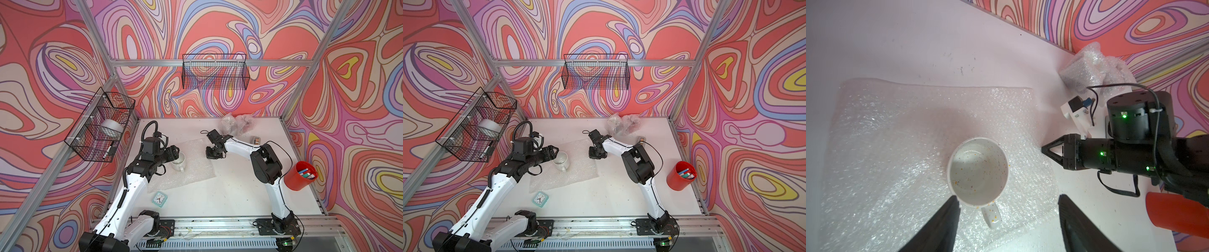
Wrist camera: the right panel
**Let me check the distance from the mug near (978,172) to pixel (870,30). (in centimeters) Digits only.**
33

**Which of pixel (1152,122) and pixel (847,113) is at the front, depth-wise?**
pixel (1152,122)

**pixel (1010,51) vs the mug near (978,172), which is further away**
pixel (1010,51)

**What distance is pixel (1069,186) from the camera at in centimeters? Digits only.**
37

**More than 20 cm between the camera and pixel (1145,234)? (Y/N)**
Y.

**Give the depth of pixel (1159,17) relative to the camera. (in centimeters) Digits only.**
46

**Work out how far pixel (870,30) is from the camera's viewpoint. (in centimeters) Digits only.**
27

